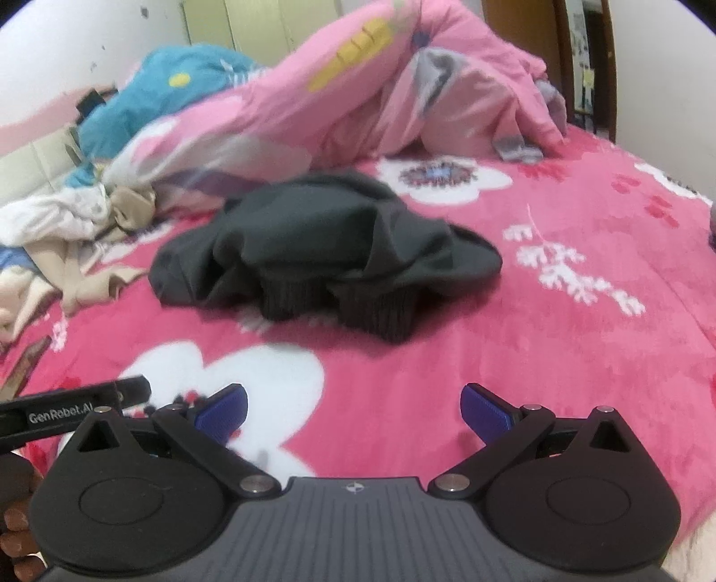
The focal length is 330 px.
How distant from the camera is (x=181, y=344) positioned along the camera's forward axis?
252 mm

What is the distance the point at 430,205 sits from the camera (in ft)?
1.30

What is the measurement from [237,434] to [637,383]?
0.24m

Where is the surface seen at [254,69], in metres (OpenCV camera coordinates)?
(-0.320, -0.756, 0.829)

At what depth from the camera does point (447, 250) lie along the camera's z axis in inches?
8.38

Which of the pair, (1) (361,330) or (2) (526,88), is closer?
(1) (361,330)

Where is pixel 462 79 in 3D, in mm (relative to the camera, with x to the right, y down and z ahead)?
(178, -377, 440)

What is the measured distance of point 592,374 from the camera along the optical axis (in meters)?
0.16

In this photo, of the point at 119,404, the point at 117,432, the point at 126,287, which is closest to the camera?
the point at 117,432

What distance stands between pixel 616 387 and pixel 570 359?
1.41 inches

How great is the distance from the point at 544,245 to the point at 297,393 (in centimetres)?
25.6

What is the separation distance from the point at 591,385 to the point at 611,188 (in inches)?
16.89

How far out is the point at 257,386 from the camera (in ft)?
0.67

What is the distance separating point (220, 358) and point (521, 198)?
393mm

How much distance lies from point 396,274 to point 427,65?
1.608ft

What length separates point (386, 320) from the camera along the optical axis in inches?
8.26

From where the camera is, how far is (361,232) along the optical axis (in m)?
0.18

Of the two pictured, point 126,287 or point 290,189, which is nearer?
point 290,189

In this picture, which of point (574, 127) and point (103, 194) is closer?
point (103, 194)

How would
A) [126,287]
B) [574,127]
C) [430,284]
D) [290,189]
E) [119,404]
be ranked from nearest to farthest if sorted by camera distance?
[119,404] < [430,284] < [290,189] < [126,287] < [574,127]

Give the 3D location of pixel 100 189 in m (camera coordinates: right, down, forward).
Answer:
(-0.562, -0.260, 0.543)

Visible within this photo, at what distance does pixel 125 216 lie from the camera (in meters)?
0.56

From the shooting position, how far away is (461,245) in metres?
0.23
